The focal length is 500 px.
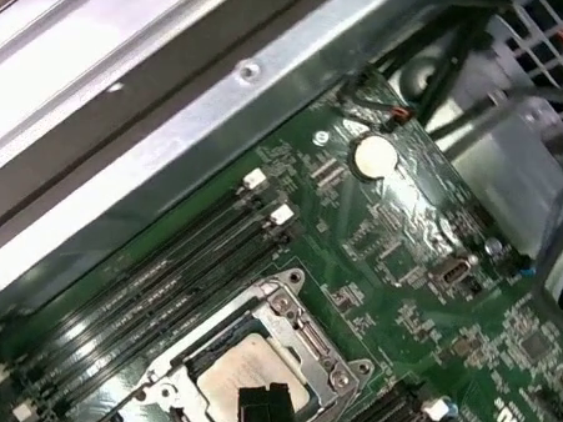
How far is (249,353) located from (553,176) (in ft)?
0.609

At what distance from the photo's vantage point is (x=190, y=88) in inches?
3.63

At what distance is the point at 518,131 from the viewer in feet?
0.897

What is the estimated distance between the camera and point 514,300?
0.255 metres

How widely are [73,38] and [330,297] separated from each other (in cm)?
19.3

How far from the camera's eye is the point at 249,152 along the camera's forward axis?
0.798 ft

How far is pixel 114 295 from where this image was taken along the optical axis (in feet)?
0.761

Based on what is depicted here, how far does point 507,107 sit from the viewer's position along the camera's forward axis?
273mm

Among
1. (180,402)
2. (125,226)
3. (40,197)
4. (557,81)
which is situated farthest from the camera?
(557,81)

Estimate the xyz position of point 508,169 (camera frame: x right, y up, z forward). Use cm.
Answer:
(11.9, 2.2, 27.2)

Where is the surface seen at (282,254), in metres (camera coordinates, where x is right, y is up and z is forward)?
(0.000, -0.021, 0.243)

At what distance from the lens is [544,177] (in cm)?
27.4

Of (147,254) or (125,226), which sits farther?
(147,254)

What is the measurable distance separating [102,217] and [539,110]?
0.250m

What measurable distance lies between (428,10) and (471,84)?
4.8cm

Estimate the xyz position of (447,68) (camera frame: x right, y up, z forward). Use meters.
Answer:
(0.085, 0.074, 0.263)

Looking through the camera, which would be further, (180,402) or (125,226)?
(180,402)

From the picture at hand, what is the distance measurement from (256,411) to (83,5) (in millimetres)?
230

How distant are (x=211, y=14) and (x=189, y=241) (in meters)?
0.157

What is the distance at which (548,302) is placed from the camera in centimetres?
24.6

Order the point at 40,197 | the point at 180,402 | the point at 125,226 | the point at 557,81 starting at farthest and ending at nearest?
1. the point at 557,81
2. the point at 180,402
3. the point at 125,226
4. the point at 40,197

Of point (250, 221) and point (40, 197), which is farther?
point (250, 221)

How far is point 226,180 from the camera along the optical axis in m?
0.240
